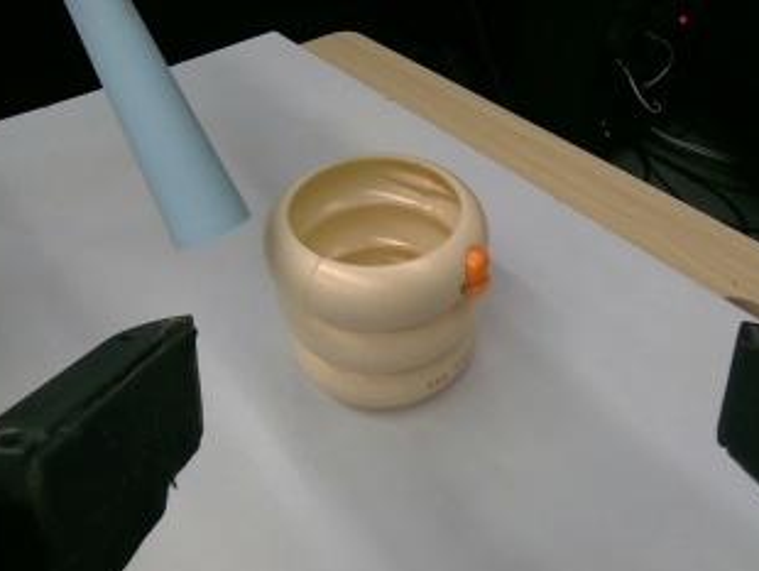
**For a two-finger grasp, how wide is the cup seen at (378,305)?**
around 9.1 centimeters

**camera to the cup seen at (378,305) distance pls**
around 21.9 centimeters

